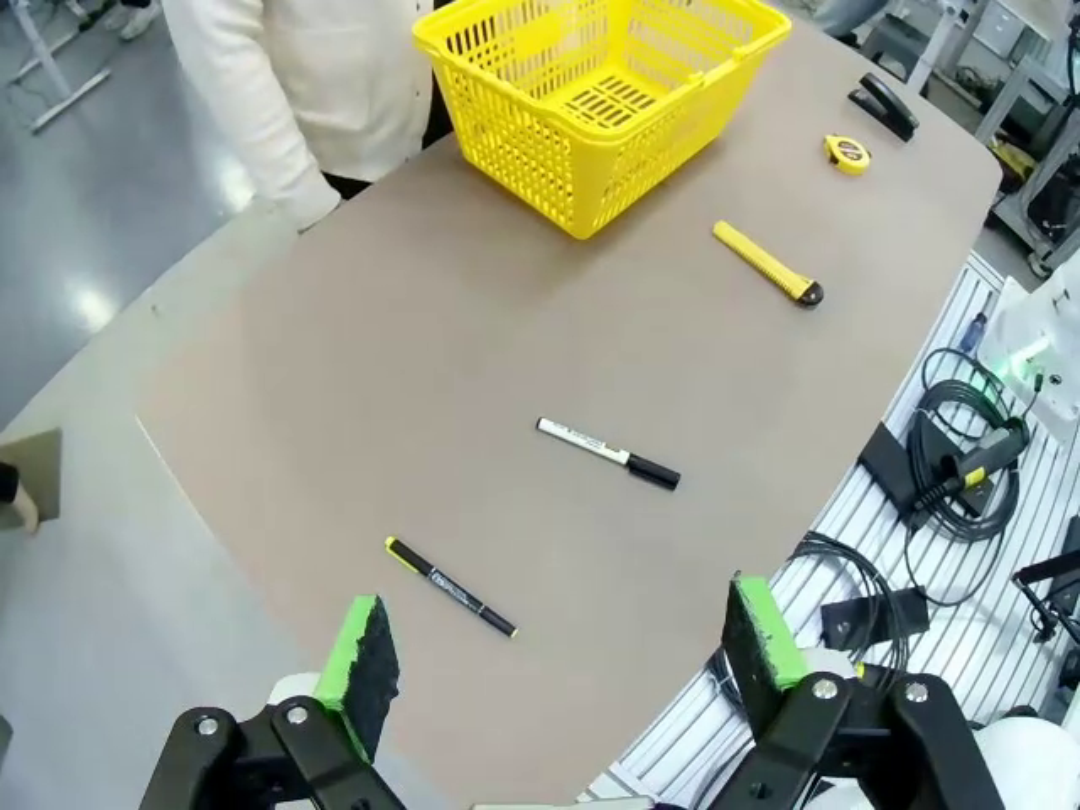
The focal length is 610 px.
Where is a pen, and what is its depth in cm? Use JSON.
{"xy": [395, 547], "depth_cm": 49.7}
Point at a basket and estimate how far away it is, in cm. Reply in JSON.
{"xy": [662, 63], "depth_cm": 68.6}
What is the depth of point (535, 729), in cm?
45.6
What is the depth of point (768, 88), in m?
0.756
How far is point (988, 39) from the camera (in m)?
1.951
